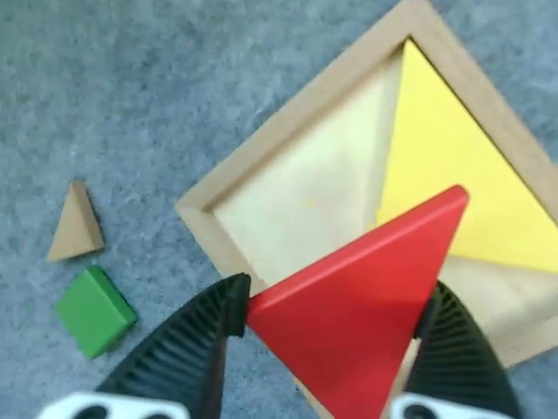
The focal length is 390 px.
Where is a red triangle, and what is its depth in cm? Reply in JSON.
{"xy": [340, 319], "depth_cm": 10.8}
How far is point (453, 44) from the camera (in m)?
0.123
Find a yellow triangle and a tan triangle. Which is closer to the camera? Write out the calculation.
Yellow triangle: at (440, 148), depth ~ 12.8 cm
Tan triangle: at (78, 236), depth ~ 18.9 cm
Depths: 12.8 < 18.9
Closer to the camera: yellow triangle
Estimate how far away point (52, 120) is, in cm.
19.6
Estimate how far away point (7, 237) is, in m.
0.221
